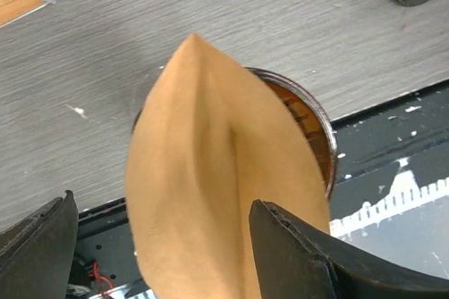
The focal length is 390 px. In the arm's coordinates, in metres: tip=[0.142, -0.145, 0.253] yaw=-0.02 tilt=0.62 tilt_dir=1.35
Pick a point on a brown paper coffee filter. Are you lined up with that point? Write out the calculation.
Brown paper coffee filter: pixel (222, 153)
Spot straight below the gripper: (163, 201)
Offset right in the picture ≈ 0.024 m
Offset up in the picture ≈ 0.018 m
Picture right, in the arm's axes = (cos(yaw), sin(yaw)) = (cos(-0.02), sin(-0.02)) = (1.000, -0.020)
Picture up, in the arm's axes = (-sin(yaw), cos(yaw)) = (0.020, 1.000)
Move = offset right × picture right + offset up × picture up = 0.024 × (1.000, -0.020) + 0.018 × (0.020, 1.000) = (0.024, 0.018) m
Goal = tip + move = (0.142, -0.145) + (0.024, 0.018) = (0.166, -0.127) m
Distance to move = √(0.024² + 0.018²) = 0.030 m
Lined up (within 0.02 m)? 0.030 ≥ 0.02, so no
